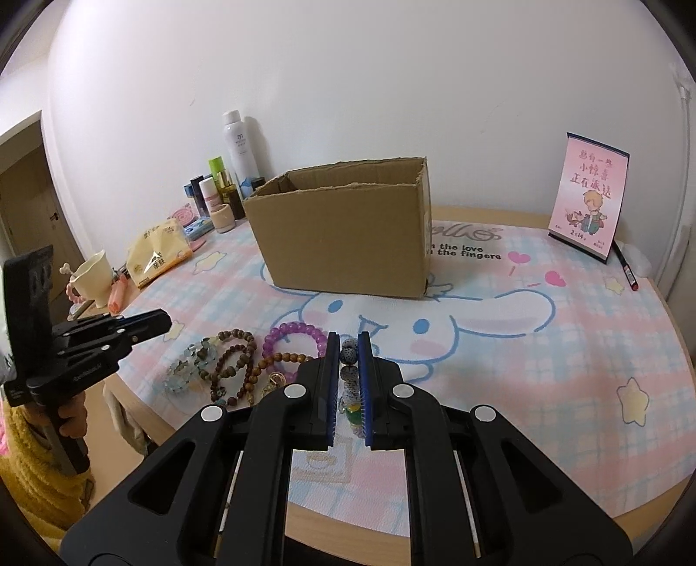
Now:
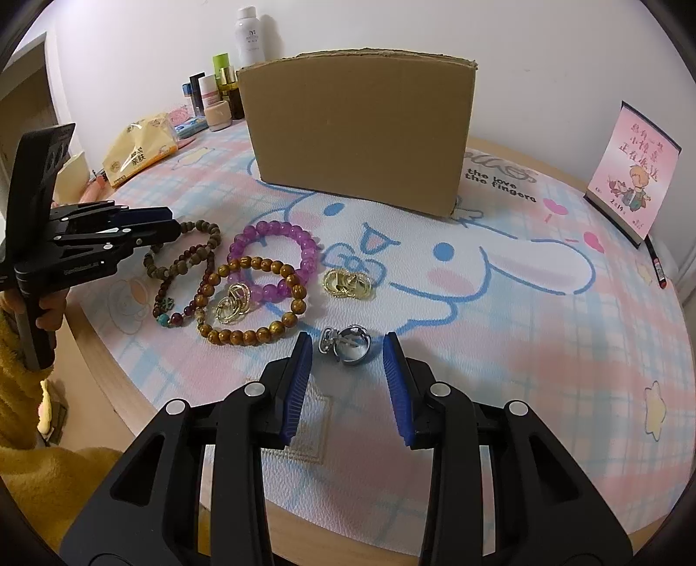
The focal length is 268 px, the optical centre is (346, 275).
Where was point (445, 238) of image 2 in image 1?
[421, 315]
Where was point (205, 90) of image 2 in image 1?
[207, 194]
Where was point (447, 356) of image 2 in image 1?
hidden
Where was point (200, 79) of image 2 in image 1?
[201, 183]
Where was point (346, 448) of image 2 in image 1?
[364, 470]
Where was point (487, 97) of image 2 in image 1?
[451, 166]
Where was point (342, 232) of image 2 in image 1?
[344, 325]
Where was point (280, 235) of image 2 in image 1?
[298, 333]
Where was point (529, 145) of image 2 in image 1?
[496, 199]
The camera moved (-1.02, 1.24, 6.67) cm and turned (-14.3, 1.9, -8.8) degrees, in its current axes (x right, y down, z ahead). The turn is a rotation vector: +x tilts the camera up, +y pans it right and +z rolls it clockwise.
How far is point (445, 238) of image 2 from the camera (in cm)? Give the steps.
Same point in image 1: (421, 315)
Lens distortion: small
Without the rotation = (421, 315) rotated by (14.3, -1.9, 8.8) degrees = (409, 258)
Parallax in x = 409 - 445 = -36 px
Pixels from centre = 409 - 346 = 63 px
Depth = (focal length * move right - pixels from centre * move ahead) / parallax = (268 * (-1.02) - 63 * 6.67) / (-36) = (-273.36 - 420.21) / (-36) = -693.57 / (-36) = 19.3 cm
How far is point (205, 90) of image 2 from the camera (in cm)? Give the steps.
Same point in image 1: (207, 194)
Lens distortion: too large to triangulate
Depth by eye ~ 37.3 cm
